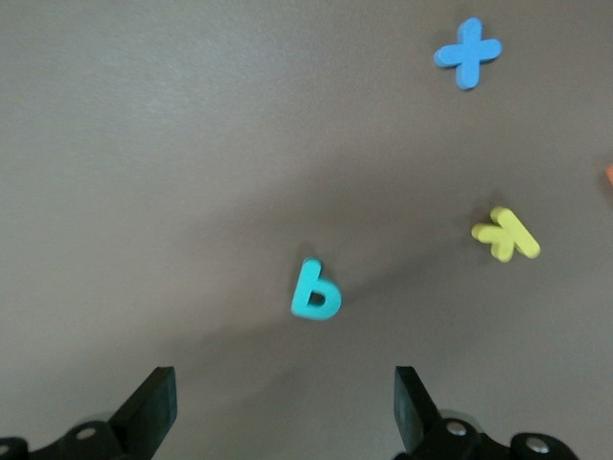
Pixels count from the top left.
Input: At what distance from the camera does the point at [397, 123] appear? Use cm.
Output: 19 cm
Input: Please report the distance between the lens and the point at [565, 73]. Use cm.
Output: 19 cm
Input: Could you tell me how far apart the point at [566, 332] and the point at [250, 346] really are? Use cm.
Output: 19 cm
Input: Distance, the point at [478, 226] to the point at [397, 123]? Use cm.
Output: 7 cm
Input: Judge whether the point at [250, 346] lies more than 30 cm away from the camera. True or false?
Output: false
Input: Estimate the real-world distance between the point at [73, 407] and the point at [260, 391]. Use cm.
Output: 11 cm
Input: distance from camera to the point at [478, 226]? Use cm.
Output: 20 cm
